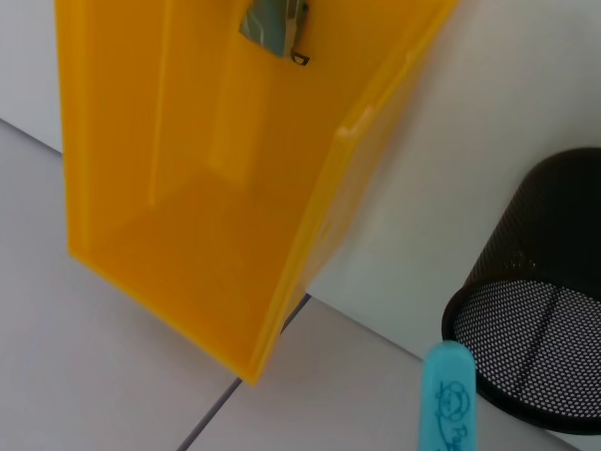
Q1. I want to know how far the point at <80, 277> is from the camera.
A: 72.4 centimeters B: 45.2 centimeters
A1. B

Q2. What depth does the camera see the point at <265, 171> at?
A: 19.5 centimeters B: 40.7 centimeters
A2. B

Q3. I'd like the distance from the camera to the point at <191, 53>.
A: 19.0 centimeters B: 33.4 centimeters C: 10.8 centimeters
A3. B

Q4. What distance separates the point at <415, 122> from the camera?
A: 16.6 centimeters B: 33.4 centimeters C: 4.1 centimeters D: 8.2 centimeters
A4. B

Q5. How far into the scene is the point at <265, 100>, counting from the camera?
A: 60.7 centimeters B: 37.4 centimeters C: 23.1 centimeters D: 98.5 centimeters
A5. B

